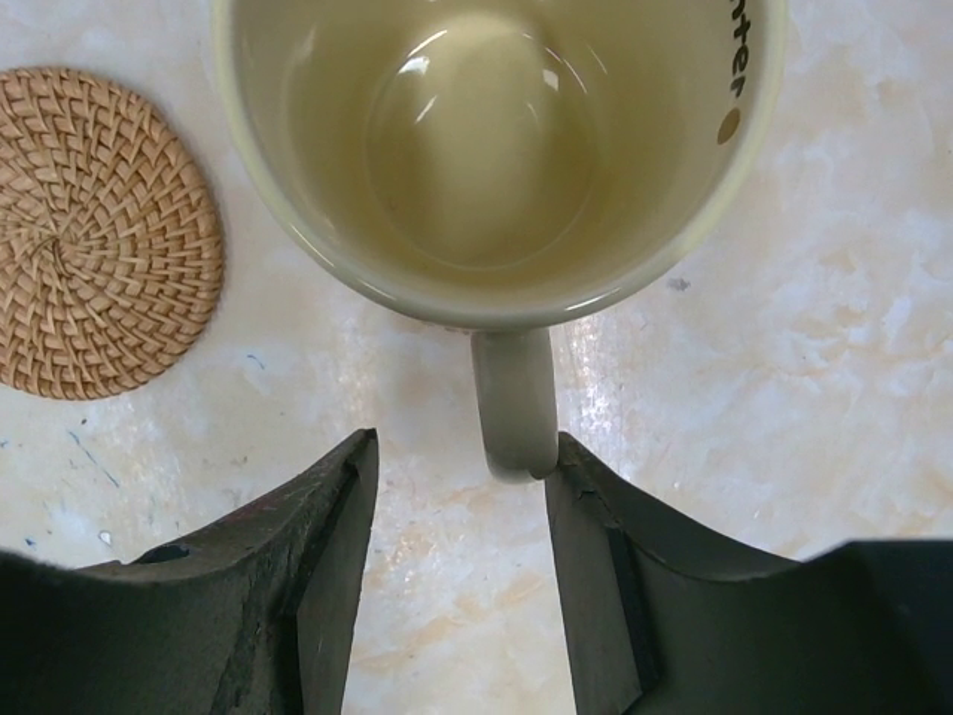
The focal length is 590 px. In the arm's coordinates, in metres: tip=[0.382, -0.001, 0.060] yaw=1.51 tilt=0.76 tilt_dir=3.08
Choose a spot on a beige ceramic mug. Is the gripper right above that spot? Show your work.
Beige ceramic mug: pixel (498, 164)
Where the gripper would land: (462, 408)
Error right in the picture ≈ 0.010 m
Error up in the picture ≈ 0.074 m
Picture right, in the arm's axes = (cos(yaw), sin(yaw)) = (cos(1.51), sin(1.51)) = (0.061, 0.998)
Picture up, in the arm's axes = (-sin(yaw), cos(yaw)) = (-0.998, 0.061)
Move = error right × picture right + error up × picture up = 0.010 × (0.061, 0.998) + 0.074 × (-0.998, 0.061) = (-0.073, 0.014) m
New position = tip + move = (0.382, -0.001) + (-0.073, 0.014) = (0.309, 0.013) m
Distance to move = √((-0.073)² + 0.014²) = 0.074 m
Lined up (within 0.02 m)? 0.074 ≥ 0.02, so no
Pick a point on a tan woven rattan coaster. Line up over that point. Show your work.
Tan woven rattan coaster: pixel (110, 239)
Where the gripper would land: (462, 408)
Error right in the picture ≈ -0.107 m
Error up in the picture ≈ 0.054 m
Picture right, in the arm's axes = (cos(yaw), sin(yaw)) = (cos(1.51), sin(1.51)) = (0.061, 0.998)
Picture up, in the arm's axes = (-sin(yaw), cos(yaw)) = (-0.998, 0.061)
Move = error right × picture right + error up × picture up = -0.107 × (0.061, 0.998) + 0.054 × (-0.998, 0.061) = (-0.060, -0.103) m
New position = tip + move = (0.382, -0.001) + (-0.060, -0.103) = (0.322, -0.104) m
Distance to move = √((-0.060)² + (-0.103)²) = 0.119 m
Lined up to begin with (within 0.02 m)? 0.119 ≥ 0.02, so no
